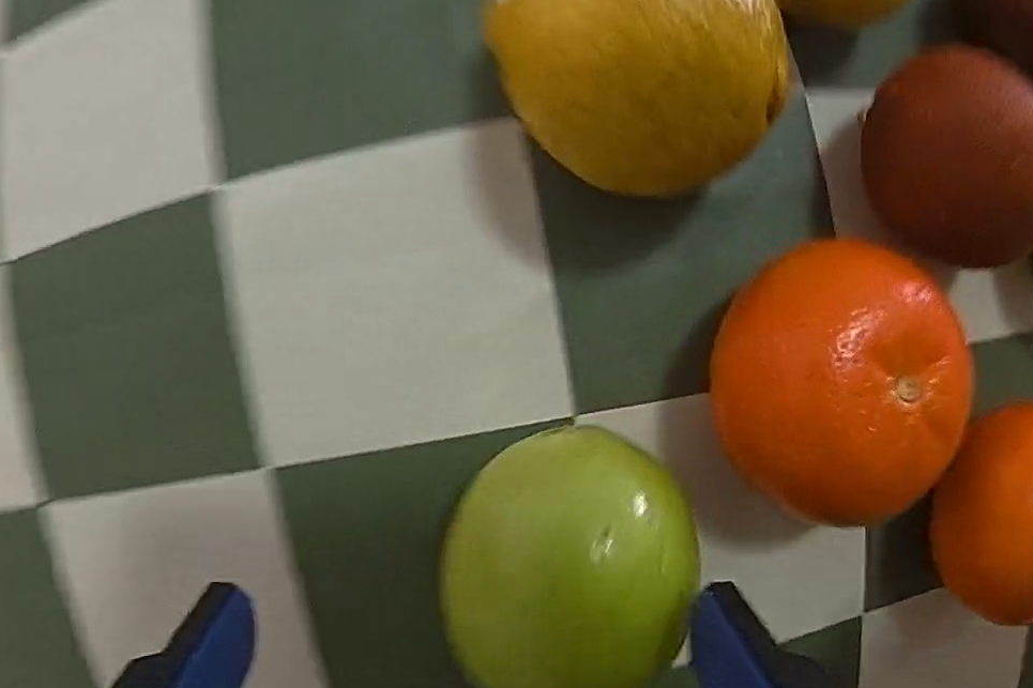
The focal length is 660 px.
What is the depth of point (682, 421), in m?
0.172
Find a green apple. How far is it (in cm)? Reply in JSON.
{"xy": [573, 554], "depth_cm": 12.8}
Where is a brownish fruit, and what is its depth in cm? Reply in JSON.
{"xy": [959, 139], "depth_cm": 11.0}
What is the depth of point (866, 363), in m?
0.121
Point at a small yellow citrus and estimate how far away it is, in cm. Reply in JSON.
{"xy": [638, 43], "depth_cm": 11.1}
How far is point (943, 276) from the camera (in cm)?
16.3
